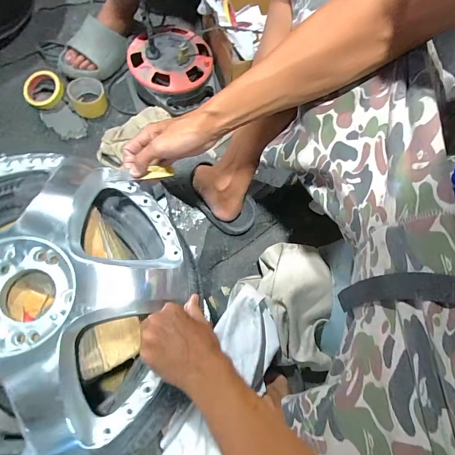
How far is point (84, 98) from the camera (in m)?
0.75
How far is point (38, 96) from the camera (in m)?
0.79
